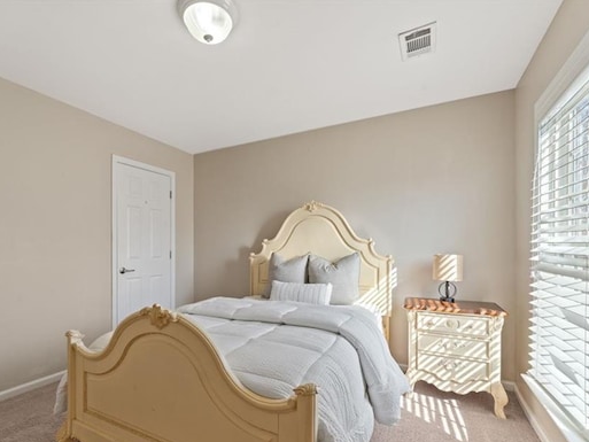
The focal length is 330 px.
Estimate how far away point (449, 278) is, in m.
2.561
